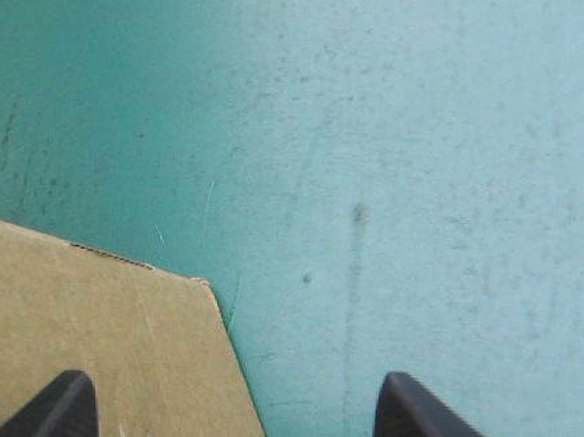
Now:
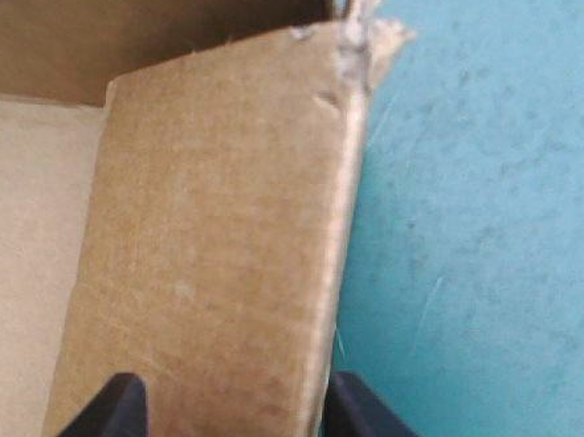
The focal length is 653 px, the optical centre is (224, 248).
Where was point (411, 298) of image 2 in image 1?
[198, 196]
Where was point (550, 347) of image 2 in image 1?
[281, 202]
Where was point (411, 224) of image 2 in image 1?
[190, 154]
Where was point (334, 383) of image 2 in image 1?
on the gripper
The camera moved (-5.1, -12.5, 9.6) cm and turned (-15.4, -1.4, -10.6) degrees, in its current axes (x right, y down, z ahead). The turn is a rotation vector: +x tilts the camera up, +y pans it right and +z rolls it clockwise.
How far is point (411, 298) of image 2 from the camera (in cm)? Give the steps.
Same point in image 1: (198, 196)
Lens distortion: small
With the camera's turn undone = (198, 196) rotated by (15.4, 1.4, 10.6) degrees = (240, 9)
Parallax in y = 9 − 298 = -289 px
Pixels from centre = 9 − 248 = -239 px
Depth = (focal length × move down − pixels from centre × move ahead) ÷ parallax = (653 × (-12.5) − (-239) × 9.6) ÷ (-289) = (-8162.5 − (-2294.4)) ÷ (-289) = -5868.1 ÷ (-289) = 20.3 cm
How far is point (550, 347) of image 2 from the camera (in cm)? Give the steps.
Same point in image 1: (281, 202)
Lens distortion: small
With the camera's turn undone = (281, 202) rotated by (15.4, 1.4, 10.6) degrees = (326, 32)
Parallax in y = 32 − 347 = -315 px
Pixels from centre = 32 − 248 = -216 px
Depth = (focal length × move down − pixels from centre × move ahead) ÷ parallax = (653 × (-12.5) − (-216) × 9.6) ÷ (-315) = (-8162.5 − (-2073.6)) ÷ (-315) = -6088.9 ÷ (-315) = 19.3 cm
